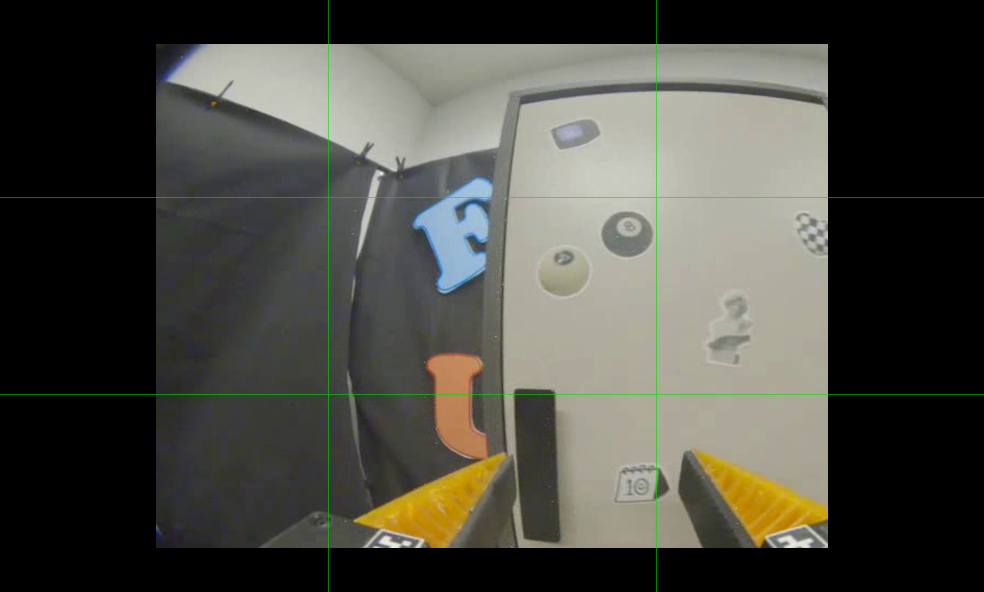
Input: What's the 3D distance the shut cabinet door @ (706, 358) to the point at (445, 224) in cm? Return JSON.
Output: {"answer_cm": 110.4}
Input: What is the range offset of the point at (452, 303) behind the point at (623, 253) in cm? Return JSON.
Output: {"answer_cm": 86.8}
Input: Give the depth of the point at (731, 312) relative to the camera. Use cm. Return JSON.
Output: {"answer_cm": 21.2}
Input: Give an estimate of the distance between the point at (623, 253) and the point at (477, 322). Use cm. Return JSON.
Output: {"answer_cm": 82.9}
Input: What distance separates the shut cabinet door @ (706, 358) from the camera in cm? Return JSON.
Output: {"answer_cm": 21.2}
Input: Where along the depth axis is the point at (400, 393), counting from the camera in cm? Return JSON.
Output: {"answer_cm": 110.9}
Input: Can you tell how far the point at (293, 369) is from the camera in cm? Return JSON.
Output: {"answer_cm": 97.4}
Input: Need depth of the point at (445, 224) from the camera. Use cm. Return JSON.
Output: {"answer_cm": 121.6}
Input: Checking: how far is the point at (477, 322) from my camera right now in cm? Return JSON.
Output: {"answer_cm": 106.4}
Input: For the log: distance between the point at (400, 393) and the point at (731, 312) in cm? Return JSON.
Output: {"answer_cm": 107.4}
